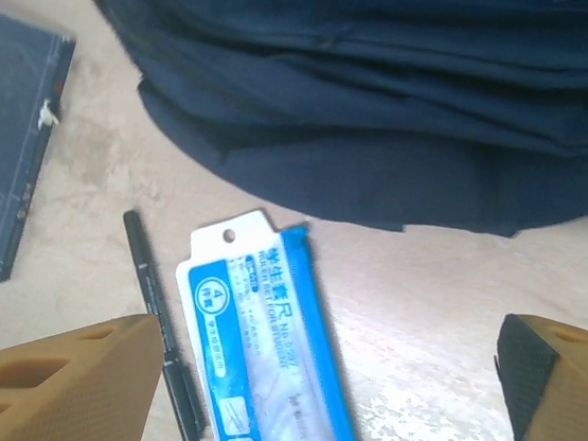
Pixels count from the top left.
<question>Does hugging the right side of the frame give more or less clearance from the bag seen at (394, 70) than hugging the left side?
[A] more
[B] less</question>
<answer>[B] less</answer>
<question>Suppose a robot drags the bag seen at (394, 70) a little to the left. Relative to the image, is that away from the centre or toward the centre?
[A] toward the centre
[B] away from the centre</question>
<answer>[A] toward the centre</answer>
